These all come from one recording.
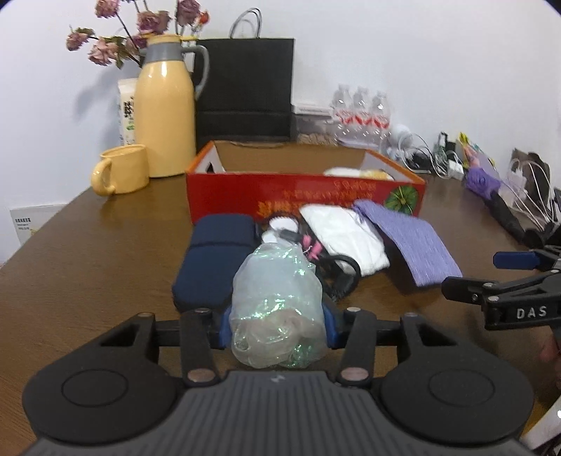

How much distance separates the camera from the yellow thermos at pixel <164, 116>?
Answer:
about 0.450 metres
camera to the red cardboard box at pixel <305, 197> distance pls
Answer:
about 0.322 metres
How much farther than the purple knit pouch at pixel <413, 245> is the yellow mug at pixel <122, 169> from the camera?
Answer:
about 0.160 metres
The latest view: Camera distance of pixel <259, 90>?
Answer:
about 0.577 metres
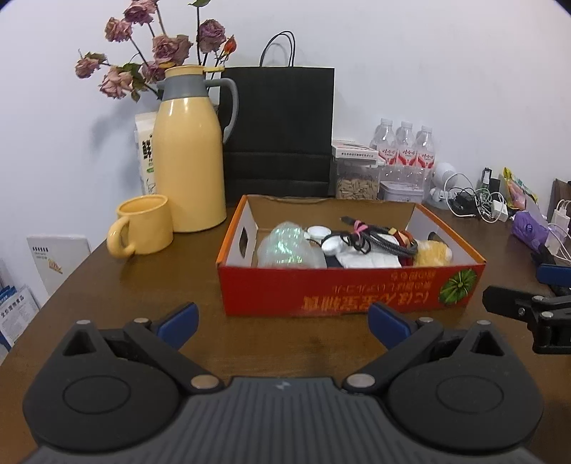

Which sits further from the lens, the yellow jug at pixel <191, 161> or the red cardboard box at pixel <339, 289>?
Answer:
the yellow jug
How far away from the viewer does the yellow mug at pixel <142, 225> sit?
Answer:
about 0.387 metres
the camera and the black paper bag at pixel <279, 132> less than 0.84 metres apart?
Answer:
yep
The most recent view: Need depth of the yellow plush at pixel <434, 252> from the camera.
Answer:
about 0.324 metres
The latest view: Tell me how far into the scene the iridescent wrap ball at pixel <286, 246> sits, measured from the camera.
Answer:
about 0.265 metres
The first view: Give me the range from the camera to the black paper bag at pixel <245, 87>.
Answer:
about 0.573 metres
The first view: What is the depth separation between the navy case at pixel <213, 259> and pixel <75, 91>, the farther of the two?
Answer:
about 0.348 metres
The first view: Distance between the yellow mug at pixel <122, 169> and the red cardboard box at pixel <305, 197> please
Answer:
about 0.336 metres
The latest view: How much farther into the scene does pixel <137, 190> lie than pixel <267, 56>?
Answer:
about 0.143 metres
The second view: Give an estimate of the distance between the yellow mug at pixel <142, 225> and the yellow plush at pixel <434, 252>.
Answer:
about 0.438 metres
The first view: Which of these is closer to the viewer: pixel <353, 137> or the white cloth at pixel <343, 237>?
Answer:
the white cloth at pixel <343, 237>
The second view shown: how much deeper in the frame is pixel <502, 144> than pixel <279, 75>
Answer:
about 0.141 metres
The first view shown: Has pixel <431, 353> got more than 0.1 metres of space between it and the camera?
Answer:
nope
